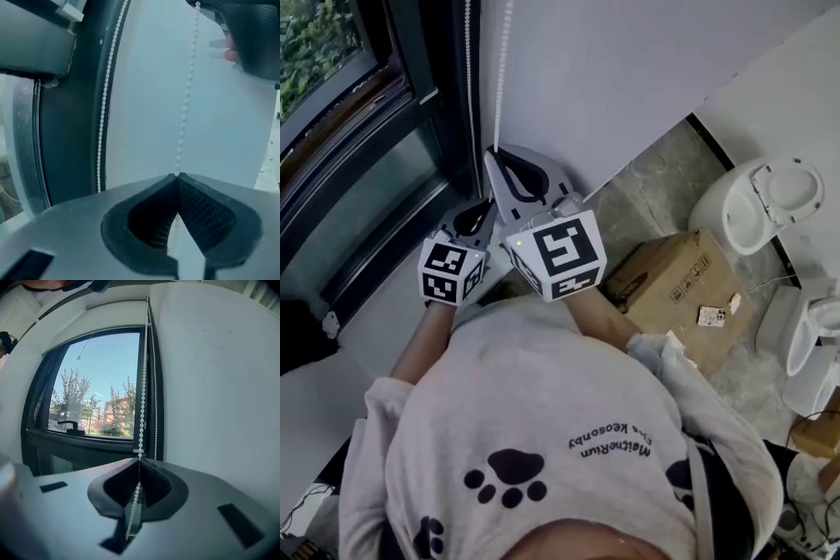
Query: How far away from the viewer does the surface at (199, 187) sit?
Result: approx. 3.2 inches
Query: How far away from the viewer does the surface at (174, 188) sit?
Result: approx. 4.0 inches
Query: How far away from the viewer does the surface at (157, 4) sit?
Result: approx. 5.1 inches
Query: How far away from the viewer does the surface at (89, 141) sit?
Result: approx. 7.4 inches
